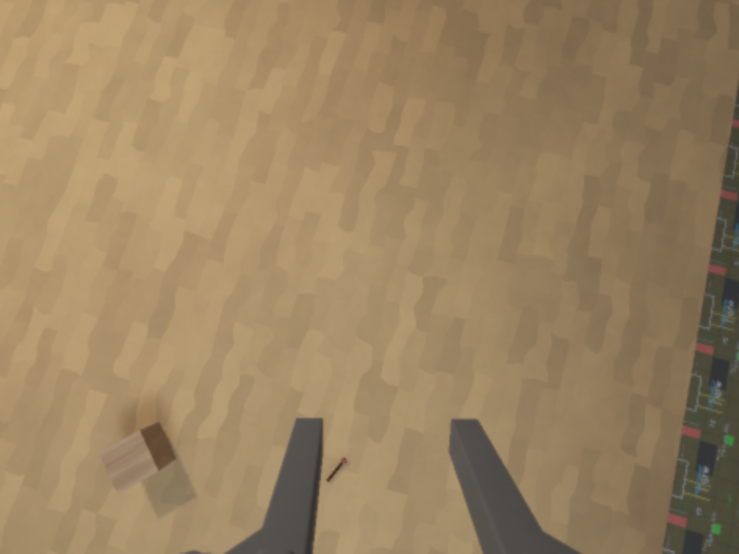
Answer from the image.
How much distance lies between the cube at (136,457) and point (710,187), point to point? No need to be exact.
54cm or so.

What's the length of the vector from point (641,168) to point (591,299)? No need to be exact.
I get 13cm.

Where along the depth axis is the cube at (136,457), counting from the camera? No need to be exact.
31cm, roughly.

